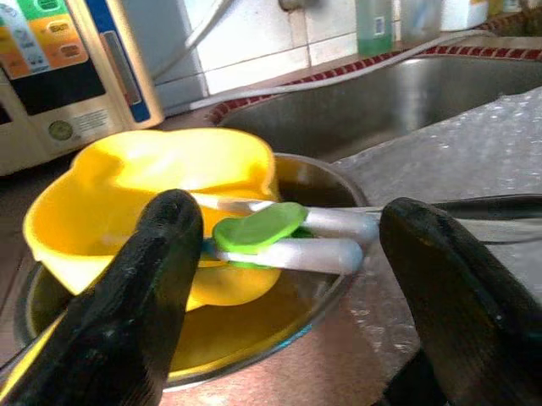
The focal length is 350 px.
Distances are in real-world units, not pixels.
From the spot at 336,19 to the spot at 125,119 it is 431 millimeters.
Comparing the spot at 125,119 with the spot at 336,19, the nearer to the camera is the spot at 125,119.
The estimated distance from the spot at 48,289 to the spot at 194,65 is 451 millimeters.
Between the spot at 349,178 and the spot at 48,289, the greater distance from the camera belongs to the spot at 349,178.
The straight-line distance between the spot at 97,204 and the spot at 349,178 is 137 millimeters.
